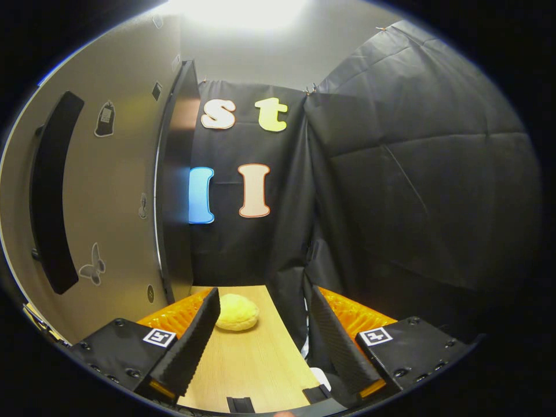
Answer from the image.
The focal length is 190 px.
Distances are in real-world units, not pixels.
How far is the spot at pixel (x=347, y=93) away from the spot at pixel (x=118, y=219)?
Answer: Around 34.4 in, point to point.
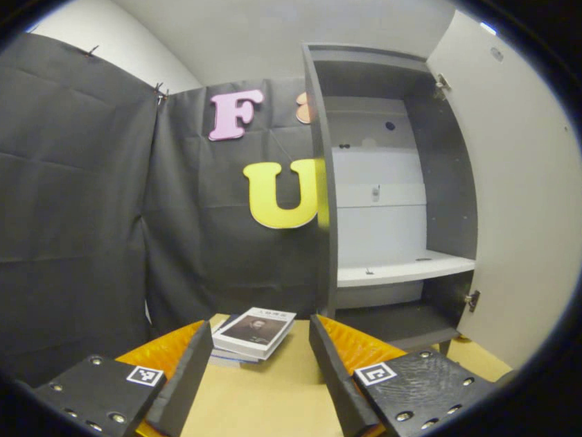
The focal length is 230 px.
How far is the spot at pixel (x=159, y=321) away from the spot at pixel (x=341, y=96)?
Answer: Around 57.8 in, point to point.
